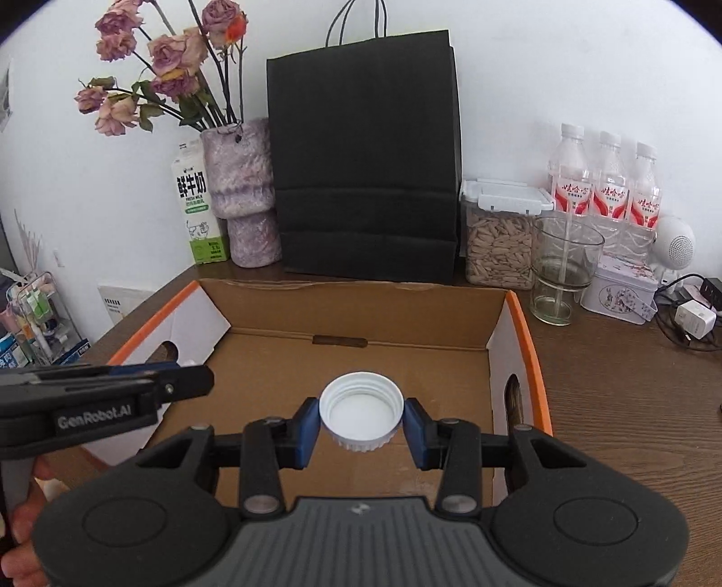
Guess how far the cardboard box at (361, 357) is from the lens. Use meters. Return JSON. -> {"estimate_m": 0.327}
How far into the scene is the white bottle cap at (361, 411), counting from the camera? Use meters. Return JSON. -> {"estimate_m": 0.140}
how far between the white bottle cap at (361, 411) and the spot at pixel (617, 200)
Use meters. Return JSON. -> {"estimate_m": 0.450}
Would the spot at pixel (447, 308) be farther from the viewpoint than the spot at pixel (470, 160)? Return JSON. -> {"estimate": false}
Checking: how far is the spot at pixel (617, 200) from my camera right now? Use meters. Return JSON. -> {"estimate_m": 0.334}
